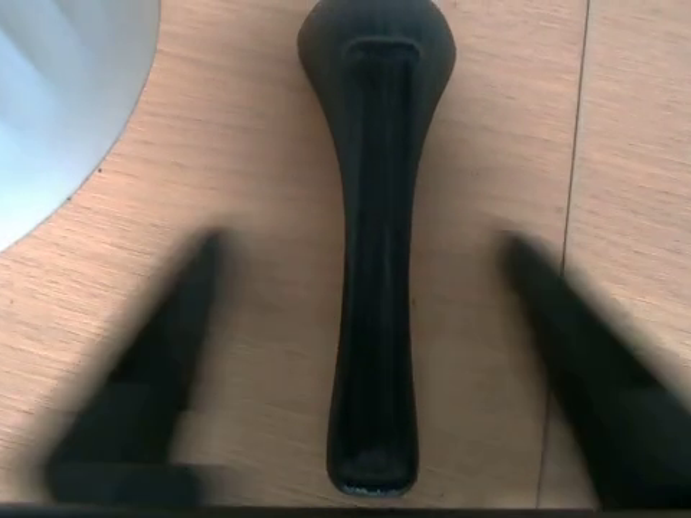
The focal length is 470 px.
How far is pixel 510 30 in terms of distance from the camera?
0.151 metres

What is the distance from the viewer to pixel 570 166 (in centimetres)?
14.3

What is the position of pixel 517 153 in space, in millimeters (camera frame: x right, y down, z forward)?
(52, -32, 144)

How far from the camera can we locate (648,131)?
145mm

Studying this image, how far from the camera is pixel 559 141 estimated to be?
14.4 centimetres

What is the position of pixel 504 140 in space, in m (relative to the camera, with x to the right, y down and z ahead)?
(0.048, -0.036, 0.144)

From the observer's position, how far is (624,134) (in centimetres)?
14.5

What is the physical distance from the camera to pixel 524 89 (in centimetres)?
14.7

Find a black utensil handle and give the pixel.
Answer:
(372, 171)

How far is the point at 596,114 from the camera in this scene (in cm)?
14.6

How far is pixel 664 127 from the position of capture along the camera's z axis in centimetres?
14.5
